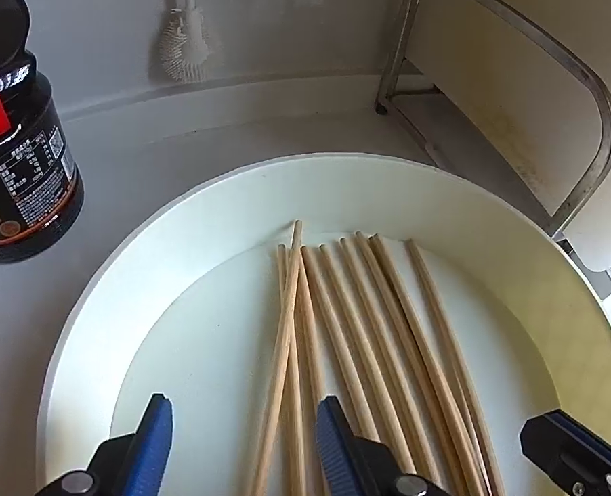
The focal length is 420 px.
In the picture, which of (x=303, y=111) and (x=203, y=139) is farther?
(x=303, y=111)

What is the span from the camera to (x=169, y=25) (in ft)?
0.888

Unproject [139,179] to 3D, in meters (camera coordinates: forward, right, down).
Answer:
(0.308, -0.129, -0.057)

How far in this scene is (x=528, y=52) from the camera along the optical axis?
0.225 meters

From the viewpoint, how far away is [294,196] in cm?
23.4

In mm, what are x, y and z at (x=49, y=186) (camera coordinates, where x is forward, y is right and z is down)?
(231, -163, -45)

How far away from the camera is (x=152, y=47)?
28.2 centimetres

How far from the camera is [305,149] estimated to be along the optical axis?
354 millimetres

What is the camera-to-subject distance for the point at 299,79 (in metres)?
0.353

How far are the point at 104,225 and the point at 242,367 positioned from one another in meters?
0.156

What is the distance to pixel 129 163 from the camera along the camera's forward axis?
1.043 feet

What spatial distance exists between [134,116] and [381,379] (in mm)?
276

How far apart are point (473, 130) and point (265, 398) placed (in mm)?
312

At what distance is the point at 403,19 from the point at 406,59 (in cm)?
4.2

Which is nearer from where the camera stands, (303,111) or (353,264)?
(353,264)

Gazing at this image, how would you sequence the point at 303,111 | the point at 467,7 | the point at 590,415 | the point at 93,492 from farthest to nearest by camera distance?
the point at 303,111 > the point at 467,7 > the point at 590,415 > the point at 93,492

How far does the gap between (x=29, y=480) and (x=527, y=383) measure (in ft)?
0.994

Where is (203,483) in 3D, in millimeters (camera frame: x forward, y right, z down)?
(166, -45, 109)

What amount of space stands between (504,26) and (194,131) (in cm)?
26.8

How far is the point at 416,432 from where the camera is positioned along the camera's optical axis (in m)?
0.192

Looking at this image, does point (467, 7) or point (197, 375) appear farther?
point (467, 7)

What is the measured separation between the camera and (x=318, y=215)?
0.250 meters

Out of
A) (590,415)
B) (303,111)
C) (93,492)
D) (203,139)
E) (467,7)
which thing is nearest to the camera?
(93,492)
